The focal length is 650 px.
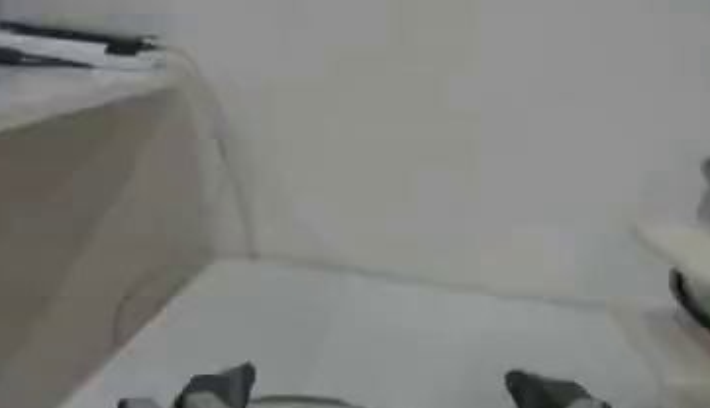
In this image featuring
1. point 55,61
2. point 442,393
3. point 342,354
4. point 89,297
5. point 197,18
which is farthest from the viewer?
point 89,297

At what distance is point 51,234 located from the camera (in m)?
0.787

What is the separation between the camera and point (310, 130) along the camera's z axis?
0.705m

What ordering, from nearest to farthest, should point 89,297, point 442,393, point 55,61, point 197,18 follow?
point 442,393, point 55,61, point 197,18, point 89,297

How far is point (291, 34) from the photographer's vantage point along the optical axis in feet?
2.259

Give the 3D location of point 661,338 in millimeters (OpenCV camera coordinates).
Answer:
(168, 74, 351)

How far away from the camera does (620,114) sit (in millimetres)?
645

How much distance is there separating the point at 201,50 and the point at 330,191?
0.208 meters

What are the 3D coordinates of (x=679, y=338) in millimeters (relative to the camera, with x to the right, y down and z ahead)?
(177, 73, 349)

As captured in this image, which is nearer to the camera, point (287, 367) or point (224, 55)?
point (287, 367)

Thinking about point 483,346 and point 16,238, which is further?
point 16,238

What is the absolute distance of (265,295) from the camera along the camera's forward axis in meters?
0.652

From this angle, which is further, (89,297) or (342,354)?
(89,297)

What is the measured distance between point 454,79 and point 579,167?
157 mm

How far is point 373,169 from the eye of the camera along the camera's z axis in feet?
2.298

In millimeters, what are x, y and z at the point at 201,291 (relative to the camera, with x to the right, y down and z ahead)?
(-157, 89, 658)

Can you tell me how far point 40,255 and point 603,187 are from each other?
0.662 m

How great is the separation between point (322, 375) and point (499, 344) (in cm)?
17.4

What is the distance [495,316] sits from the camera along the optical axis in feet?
2.110

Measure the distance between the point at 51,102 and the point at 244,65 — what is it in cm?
24.8

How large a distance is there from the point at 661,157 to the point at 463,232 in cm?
21.1

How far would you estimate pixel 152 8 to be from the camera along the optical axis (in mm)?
711

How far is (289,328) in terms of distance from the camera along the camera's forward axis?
23.20 inches
